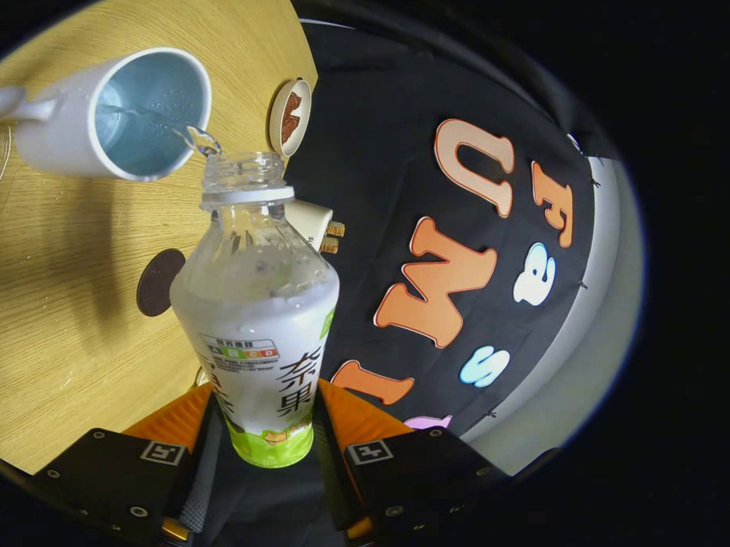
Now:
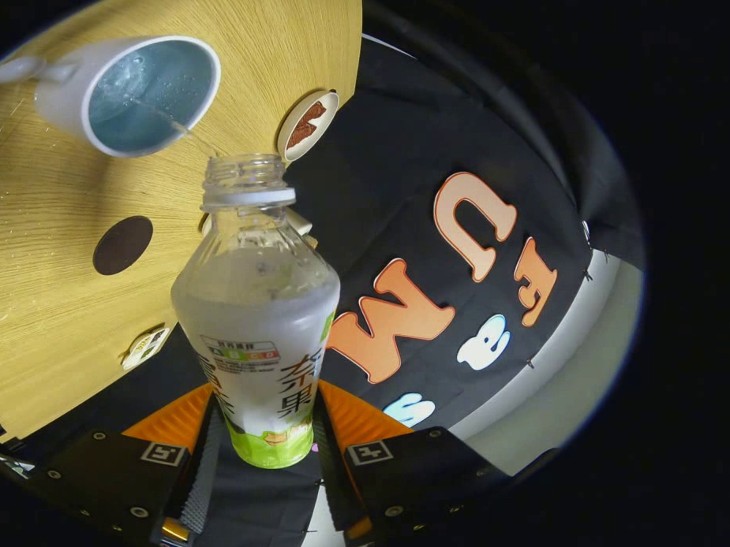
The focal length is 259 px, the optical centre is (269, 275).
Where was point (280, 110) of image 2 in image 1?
[262, 110]
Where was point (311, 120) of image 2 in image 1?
[292, 112]
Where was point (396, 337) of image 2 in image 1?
[449, 295]
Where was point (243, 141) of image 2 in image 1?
[239, 148]
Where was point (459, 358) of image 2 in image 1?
[516, 297]
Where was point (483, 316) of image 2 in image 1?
[523, 249]
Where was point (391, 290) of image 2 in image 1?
[428, 250]
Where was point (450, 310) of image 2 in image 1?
[491, 253]
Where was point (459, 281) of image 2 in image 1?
[489, 222]
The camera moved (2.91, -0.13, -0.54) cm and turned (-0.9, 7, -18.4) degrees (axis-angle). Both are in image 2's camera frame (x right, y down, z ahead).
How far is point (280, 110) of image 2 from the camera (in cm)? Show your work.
Same point in image 1: (262, 110)
Lens distortion: too large to triangulate
Estimated depth ≈ 40.3 cm
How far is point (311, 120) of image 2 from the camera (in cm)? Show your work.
Same point in image 1: (292, 112)
Lens distortion: too large to triangulate
Estimated depth ≈ 49.9 cm
